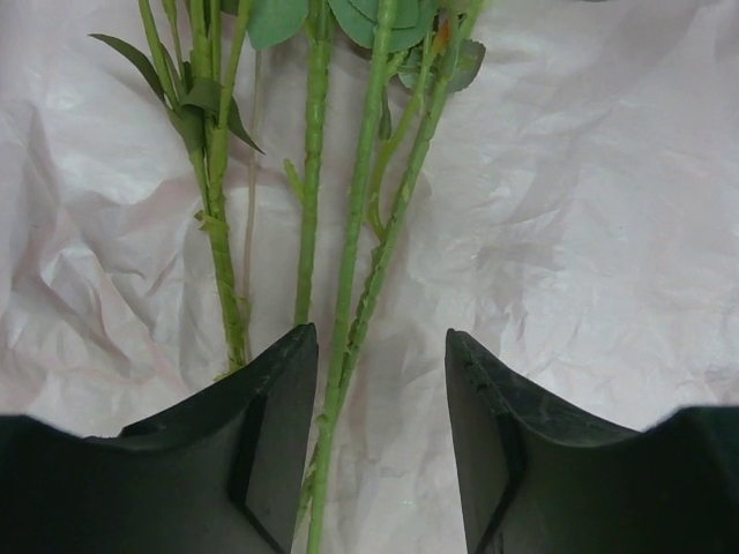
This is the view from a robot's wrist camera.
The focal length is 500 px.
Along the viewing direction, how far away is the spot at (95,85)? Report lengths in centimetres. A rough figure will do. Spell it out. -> eighteen centimetres
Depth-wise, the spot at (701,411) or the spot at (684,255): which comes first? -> the spot at (701,411)
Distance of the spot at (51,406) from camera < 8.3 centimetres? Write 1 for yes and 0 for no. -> 0
